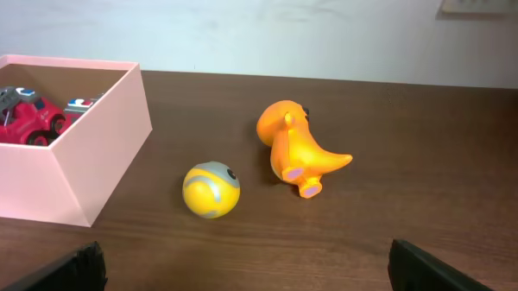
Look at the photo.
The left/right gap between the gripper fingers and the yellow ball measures 26 mm to the left.
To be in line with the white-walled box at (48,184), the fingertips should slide 170 mm to the left.
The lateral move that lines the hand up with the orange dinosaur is 64 mm to the right.
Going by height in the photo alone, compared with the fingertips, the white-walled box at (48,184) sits higher.
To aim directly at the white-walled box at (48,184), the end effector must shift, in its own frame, down.
